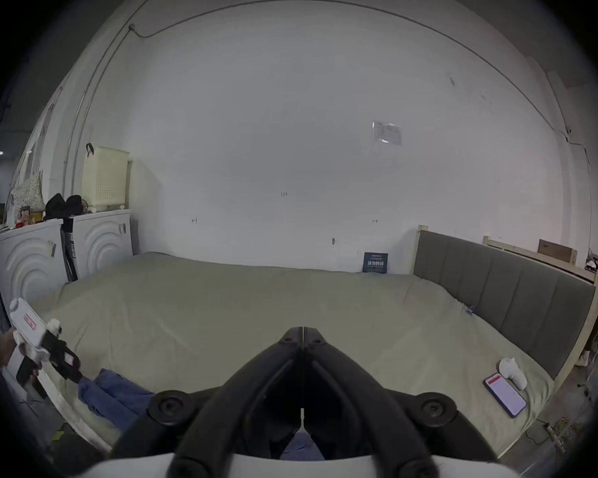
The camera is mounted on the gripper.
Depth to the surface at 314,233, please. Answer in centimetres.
120.0 centimetres
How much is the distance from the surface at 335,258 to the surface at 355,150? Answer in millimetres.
722 millimetres
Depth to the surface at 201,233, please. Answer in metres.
1.227 metres
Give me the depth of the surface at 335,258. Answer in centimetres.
121.8 centimetres
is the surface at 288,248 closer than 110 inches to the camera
yes
